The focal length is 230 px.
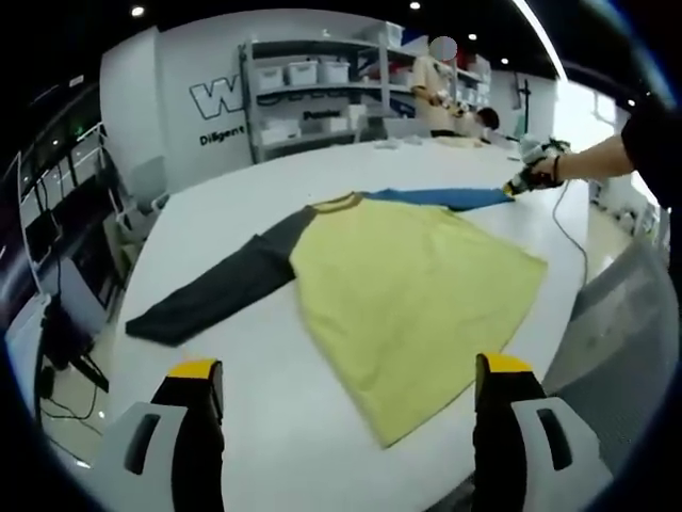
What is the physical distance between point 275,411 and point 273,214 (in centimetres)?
40.8

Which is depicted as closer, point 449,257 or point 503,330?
point 503,330

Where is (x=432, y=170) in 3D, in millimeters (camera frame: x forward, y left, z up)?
(712, -300, 298)

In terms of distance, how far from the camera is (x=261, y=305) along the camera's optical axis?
27.2 cm

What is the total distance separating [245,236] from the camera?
1.370 ft

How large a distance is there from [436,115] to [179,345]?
193.8 cm

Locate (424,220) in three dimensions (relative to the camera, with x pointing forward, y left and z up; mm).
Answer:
(412, -150, 68)

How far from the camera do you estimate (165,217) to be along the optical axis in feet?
1.924

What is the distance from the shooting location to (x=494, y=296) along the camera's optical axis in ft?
0.824

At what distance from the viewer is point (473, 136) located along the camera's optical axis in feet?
6.073

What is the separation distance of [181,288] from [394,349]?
1.077 ft

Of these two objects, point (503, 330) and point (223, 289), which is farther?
point (223, 289)

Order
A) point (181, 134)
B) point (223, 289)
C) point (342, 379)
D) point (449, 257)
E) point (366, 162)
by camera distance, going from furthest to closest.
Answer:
point (181, 134) > point (366, 162) > point (449, 257) > point (223, 289) > point (342, 379)

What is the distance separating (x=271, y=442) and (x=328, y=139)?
2.924 m

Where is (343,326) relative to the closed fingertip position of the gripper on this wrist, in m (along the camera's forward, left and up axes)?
(0.116, 0.000, -0.027)

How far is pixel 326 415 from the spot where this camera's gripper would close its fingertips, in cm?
9.9

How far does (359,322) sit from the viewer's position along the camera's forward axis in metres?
0.244

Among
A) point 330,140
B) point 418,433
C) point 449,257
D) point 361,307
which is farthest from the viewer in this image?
point 330,140

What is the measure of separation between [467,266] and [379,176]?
0.445 meters

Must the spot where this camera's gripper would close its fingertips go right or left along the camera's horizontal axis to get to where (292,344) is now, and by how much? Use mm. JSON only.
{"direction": "left", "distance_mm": 55}

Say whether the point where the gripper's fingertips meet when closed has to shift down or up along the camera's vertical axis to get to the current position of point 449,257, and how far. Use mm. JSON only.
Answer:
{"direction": "up", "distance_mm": 48}

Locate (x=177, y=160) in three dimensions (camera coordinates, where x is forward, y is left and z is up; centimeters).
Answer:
(181.4, 184.8, 104.2)

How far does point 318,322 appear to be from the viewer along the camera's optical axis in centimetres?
24.6

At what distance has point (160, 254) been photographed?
1.296 feet

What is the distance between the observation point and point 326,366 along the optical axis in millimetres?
204

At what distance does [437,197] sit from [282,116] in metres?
2.528

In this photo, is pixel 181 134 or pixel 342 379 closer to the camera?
pixel 342 379
